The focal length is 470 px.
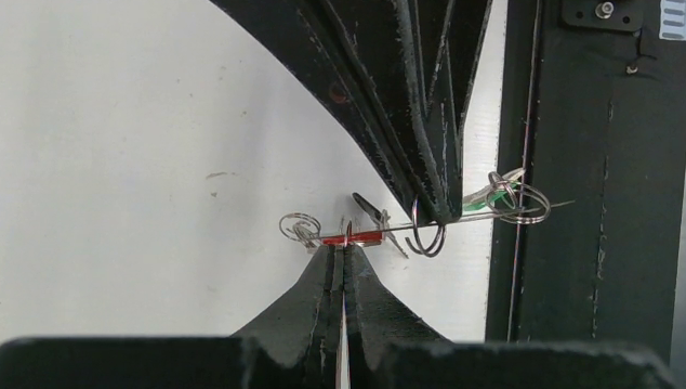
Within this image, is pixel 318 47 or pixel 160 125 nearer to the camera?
pixel 318 47

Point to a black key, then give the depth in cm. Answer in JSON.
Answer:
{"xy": [369, 210], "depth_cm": 38.5}

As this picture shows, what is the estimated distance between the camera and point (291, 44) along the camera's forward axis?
0.108m

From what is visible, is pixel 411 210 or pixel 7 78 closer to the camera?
pixel 411 210

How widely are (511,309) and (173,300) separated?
280 mm

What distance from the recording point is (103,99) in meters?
0.398

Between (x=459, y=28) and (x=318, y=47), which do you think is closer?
(x=318, y=47)

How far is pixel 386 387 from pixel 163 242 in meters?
0.384

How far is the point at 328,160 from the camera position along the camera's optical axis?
39.2 cm

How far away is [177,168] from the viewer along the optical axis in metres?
0.394

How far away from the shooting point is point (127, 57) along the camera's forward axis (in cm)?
40.0

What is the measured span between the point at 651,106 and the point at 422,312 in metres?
0.260

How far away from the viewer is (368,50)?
4.06 inches

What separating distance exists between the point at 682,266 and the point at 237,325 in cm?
37.3

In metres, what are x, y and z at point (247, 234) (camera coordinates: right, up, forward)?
(-0.079, -0.033, 0.391)

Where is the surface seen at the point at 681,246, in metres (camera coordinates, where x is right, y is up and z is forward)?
(0.283, -0.043, 0.385)

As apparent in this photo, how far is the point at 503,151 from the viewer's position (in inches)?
15.49

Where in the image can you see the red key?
(352, 241)

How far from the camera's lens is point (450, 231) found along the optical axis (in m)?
0.386

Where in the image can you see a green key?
(501,194)
